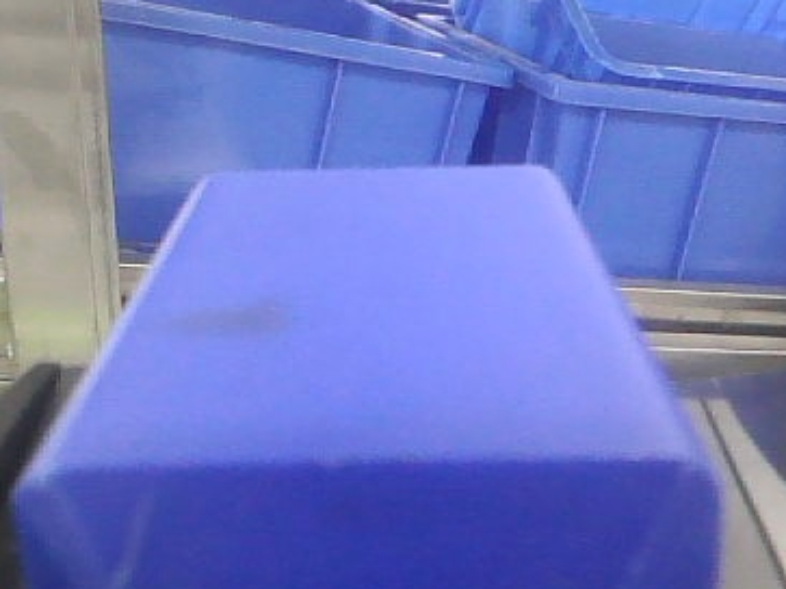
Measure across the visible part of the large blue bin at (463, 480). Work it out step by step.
Real span ≈ 4.3 cm
Endpoints: (20, 480), (715, 480)
Apparent span = 715 - 20 = 695 px
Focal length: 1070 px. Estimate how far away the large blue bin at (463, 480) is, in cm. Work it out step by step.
Depth = focal length · real span / apparent span = 1070 · 4.3 / 695 = 6.6 cm
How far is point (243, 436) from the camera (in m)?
0.07
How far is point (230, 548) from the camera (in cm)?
6.7
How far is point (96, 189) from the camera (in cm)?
62.1
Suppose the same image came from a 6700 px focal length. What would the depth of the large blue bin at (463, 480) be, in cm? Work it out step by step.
Depth = focal length · real span / apparent span = 6700 · 4.3 / 695 = 41.5 cm
